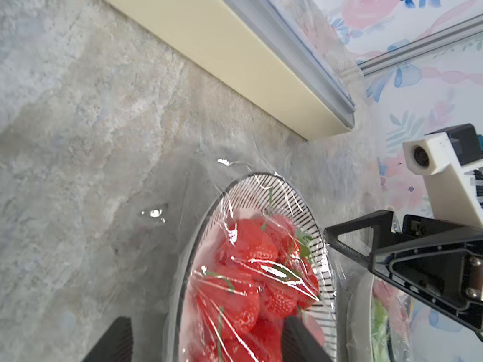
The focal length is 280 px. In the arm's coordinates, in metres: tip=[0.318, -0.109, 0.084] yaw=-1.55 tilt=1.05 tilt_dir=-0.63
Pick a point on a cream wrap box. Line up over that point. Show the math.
Cream wrap box: pixel (183, 8)
Where the gripper would land: (104, 303)
Offset right in the picture ≈ 0.015 m
Offset up in the picture ≈ 0.162 m
Picture right, in the arm's axes = (cos(yaw), sin(yaw)) = (cos(-1.55), sin(-1.55)) = (0.021, -1.000)
Picture up, in the arm's axes = (-sin(yaw), cos(yaw)) = (1.000, 0.021)
Move = offset right · picture right + offset up · picture up = 0.015 · (0.021, -1.000) + 0.162 · (1.000, 0.021) = (0.162, -0.012) m
Target = tip + move = (0.318, -0.109) + (0.162, -0.012) = (0.480, -0.121) m
Distance to move = √(0.162² + (-0.012)²) = 0.162 m
Lined up before moving (within 0.02 m)? 0.162 ≥ 0.02, so no
